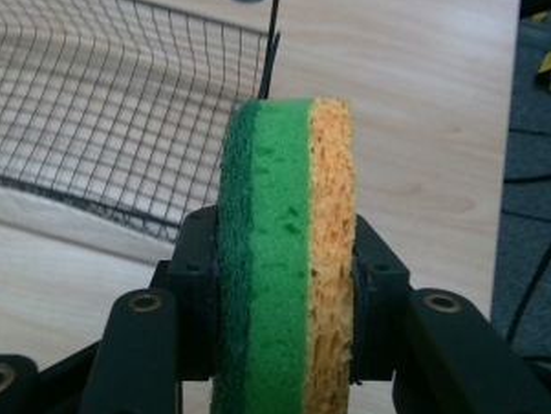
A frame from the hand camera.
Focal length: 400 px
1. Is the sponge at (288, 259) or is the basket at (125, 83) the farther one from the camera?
the basket
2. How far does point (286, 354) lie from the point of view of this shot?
7.2 cm
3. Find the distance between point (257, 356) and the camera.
7.1 cm
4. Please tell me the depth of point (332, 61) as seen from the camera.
35.0 cm
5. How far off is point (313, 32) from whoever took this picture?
35.8 cm
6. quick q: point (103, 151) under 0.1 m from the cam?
no
